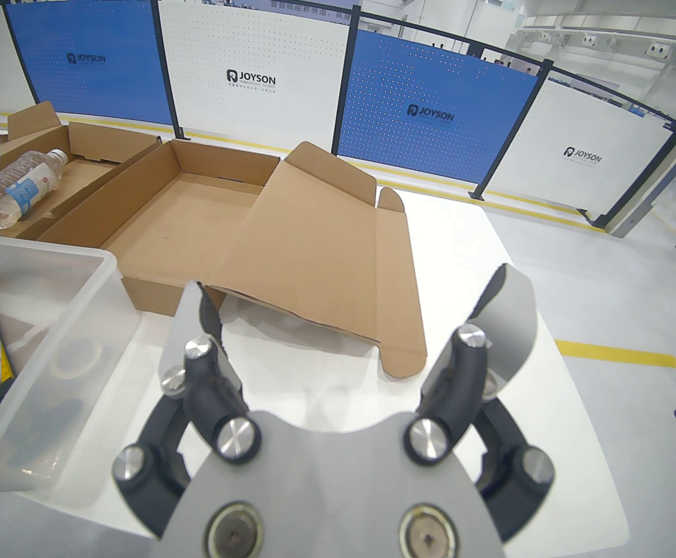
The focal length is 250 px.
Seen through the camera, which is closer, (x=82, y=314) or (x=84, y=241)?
(x=82, y=314)

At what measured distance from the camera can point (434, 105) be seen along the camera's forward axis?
2009mm

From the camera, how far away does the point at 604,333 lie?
55.98 inches

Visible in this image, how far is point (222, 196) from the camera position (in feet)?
1.53

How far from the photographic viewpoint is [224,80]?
6.651 feet

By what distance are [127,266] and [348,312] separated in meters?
0.31

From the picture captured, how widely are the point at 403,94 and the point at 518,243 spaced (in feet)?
4.88

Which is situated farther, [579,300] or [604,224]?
[604,224]

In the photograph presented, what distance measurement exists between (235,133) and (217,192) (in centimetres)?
232.6

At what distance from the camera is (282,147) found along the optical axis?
7.957ft

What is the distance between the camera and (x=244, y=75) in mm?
1989

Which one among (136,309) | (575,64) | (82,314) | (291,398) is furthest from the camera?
(575,64)

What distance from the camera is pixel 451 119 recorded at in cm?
206.2

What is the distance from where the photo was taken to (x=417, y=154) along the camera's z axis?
2.31m

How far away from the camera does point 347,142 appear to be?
230.8cm

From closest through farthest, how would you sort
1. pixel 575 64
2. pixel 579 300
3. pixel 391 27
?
1. pixel 579 300
2. pixel 391 27
3. pixel 575 64

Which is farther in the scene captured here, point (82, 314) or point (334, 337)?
point (334, 337)

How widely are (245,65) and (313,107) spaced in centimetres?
61.9

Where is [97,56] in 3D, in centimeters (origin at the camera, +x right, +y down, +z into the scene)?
(-205.6, -181.7, 190.6)

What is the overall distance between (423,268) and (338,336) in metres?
0.20

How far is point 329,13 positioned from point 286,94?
0.64m

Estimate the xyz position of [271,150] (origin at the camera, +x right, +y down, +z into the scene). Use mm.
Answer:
(-631, -1126, 2396)

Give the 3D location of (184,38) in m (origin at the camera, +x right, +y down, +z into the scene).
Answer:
(-1.193, -1.792, 1.824)
